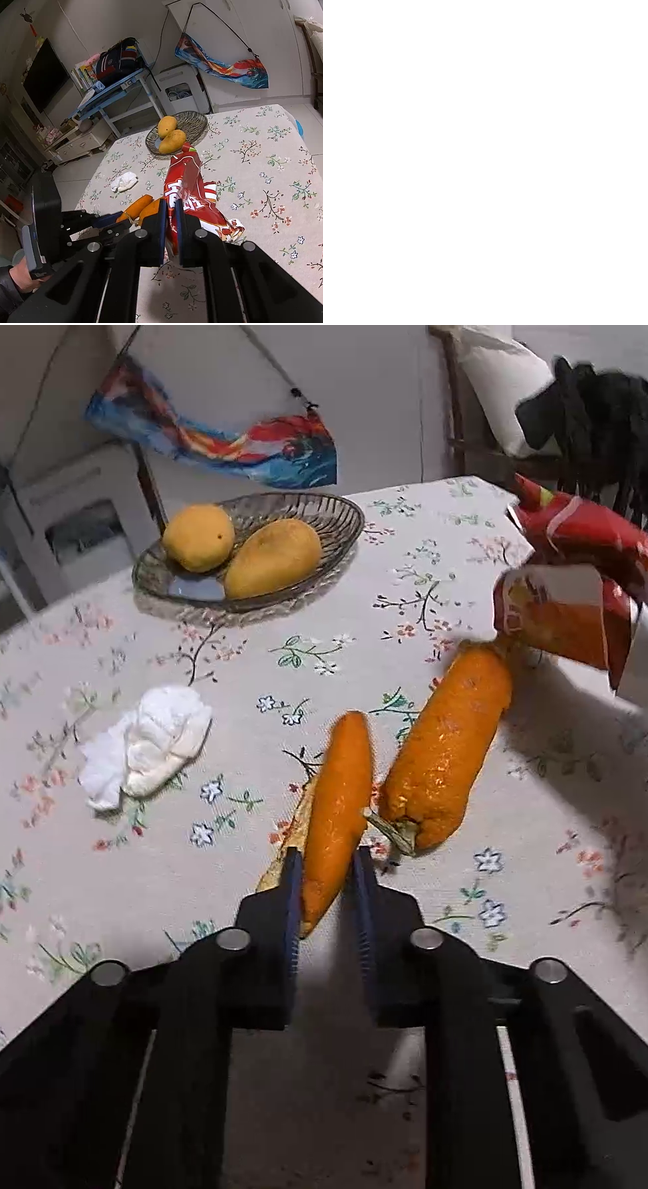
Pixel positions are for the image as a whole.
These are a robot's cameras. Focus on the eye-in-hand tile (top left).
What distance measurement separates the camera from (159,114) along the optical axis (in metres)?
1.27

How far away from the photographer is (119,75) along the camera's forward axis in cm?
85.4

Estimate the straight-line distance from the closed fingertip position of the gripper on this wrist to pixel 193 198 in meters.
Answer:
0.02

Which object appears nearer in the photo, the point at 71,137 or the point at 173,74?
the point at 173,74

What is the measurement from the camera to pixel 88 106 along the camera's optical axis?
1106 mm

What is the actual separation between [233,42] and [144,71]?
64.8cm

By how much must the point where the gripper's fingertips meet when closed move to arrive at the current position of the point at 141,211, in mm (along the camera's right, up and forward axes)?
(-39, -33, 90)

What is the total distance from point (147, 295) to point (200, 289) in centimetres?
6.6

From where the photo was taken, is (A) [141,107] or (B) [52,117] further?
(B) [52,117]

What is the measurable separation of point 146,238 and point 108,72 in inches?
41.74

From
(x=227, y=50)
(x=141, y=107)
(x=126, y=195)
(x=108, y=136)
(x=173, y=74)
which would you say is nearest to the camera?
(x=126, y=195)

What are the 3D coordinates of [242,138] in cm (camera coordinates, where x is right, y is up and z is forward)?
(14.4, 4.3, 24.5)

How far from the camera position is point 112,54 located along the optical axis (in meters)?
0.82

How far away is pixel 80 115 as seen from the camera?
1.20 metres

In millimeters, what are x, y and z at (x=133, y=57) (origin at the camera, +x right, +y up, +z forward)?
(-195, 689, 837)

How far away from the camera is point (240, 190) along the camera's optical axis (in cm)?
18.2

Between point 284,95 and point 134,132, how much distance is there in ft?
4.67

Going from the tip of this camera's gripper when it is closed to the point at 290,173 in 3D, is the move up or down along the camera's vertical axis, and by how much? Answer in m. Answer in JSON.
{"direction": "up", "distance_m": 0.026}

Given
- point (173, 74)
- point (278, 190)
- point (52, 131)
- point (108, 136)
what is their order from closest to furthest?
1. point (278, 190)
2. point (173, 74)
3. point (108, 136)
4. point (52, 131)

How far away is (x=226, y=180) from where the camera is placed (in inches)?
8.05

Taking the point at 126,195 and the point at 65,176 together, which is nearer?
the point at 126,195

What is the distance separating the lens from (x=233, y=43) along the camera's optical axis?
667 millimetres

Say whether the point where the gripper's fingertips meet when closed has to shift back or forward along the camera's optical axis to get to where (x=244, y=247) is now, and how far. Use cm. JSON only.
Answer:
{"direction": "back", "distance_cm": 7.1}

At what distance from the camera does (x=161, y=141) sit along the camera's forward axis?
34.8cm

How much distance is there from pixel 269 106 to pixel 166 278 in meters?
0.38

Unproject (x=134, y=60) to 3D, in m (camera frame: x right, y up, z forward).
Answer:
(-0.191, 0.668, 0.841)

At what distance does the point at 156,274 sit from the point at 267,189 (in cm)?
17.7
